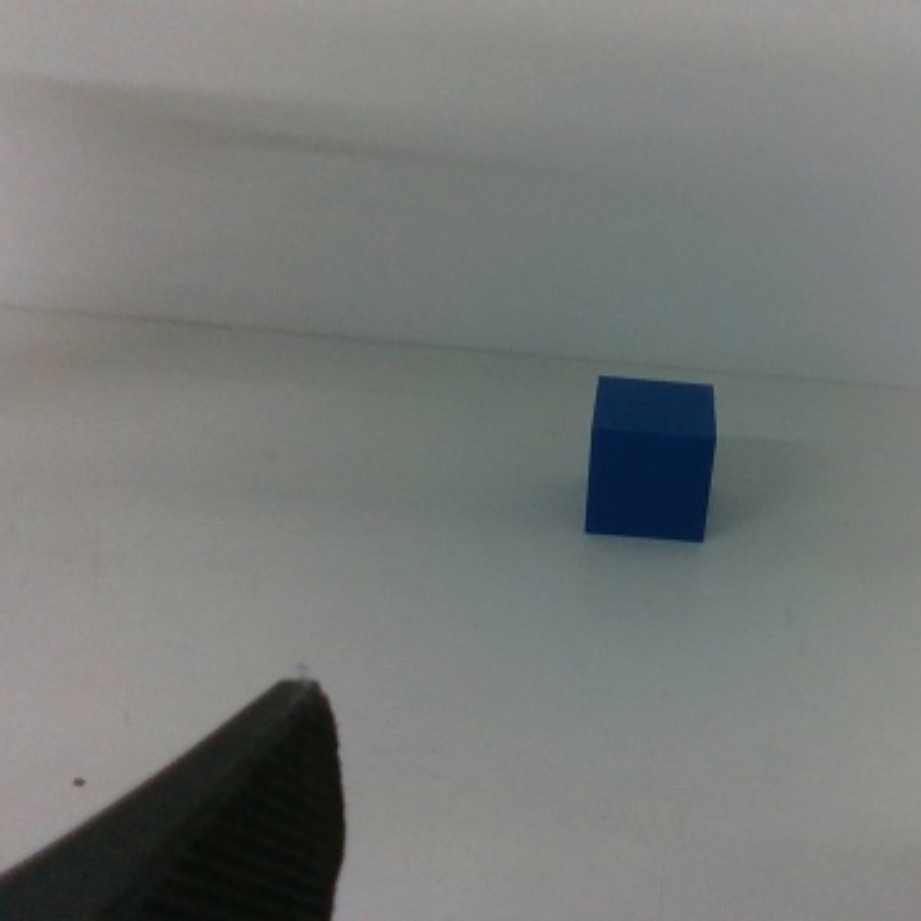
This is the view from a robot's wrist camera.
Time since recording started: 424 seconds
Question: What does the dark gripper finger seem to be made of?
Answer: It looks like black plastic or rubber.

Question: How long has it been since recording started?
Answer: It has been 424 seconds since recording started.

Question: What gripper opening do I need for the blue cube near [651, 459]?
Answer: 0.050 m

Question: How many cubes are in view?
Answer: Just one

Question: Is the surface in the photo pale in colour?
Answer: Yes, it is

